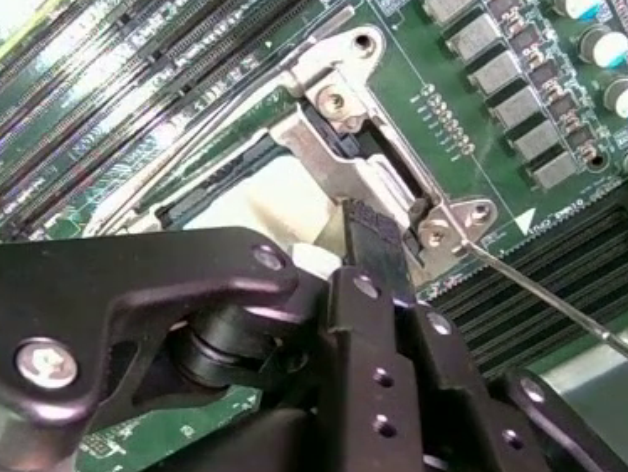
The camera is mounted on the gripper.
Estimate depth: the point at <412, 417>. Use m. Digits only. 0.088
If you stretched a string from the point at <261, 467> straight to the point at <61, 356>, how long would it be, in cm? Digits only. 2.6
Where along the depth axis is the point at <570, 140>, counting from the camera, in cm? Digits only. 17.4
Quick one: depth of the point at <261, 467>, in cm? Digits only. 7.6
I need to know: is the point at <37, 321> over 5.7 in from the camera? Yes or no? No
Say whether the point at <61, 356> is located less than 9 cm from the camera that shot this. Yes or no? Yes
